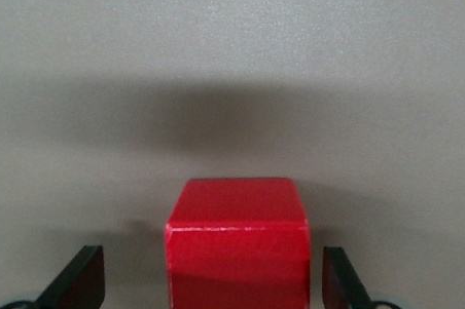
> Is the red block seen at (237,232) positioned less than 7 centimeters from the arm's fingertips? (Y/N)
Y
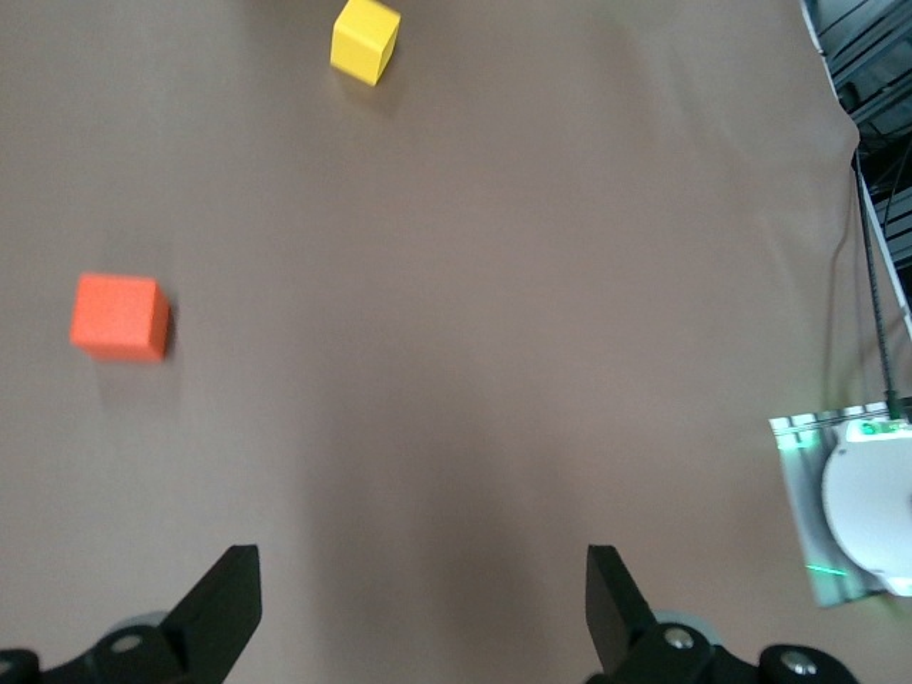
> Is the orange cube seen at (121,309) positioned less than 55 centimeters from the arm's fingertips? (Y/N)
Y
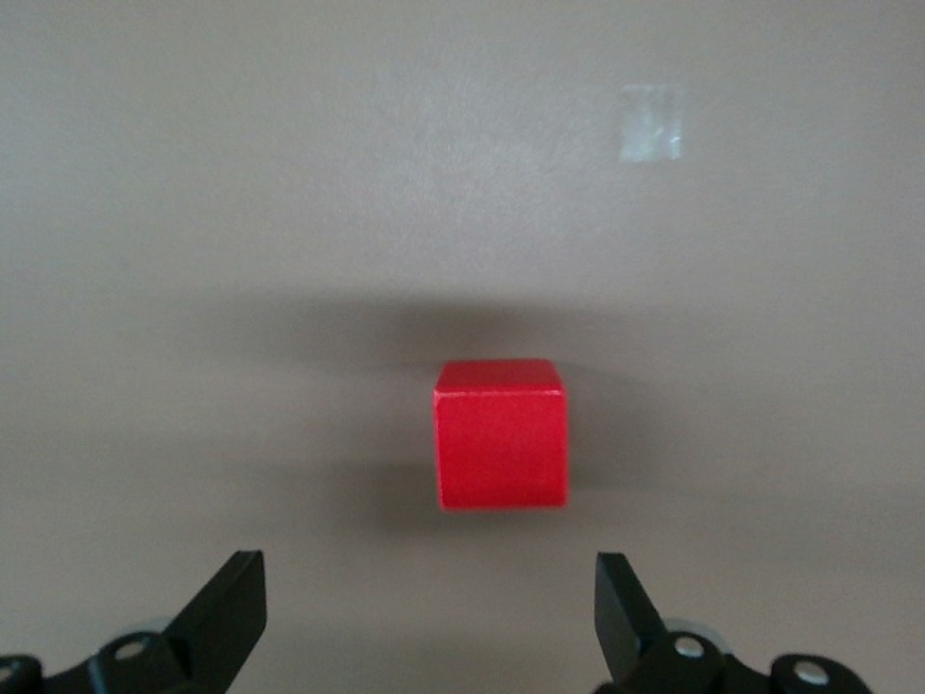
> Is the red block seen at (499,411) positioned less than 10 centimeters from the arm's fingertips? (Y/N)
Y
